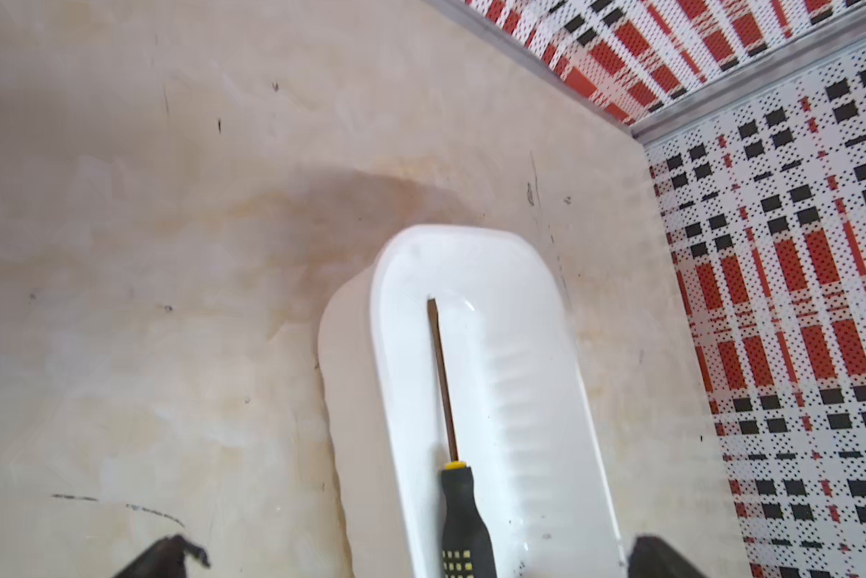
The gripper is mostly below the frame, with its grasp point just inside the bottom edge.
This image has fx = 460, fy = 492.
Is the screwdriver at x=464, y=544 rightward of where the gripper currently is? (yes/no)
yes
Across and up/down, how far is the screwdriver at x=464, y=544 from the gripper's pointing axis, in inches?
1.4 in to the right, then 5.3 in down
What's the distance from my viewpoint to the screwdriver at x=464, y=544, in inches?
9.9 in
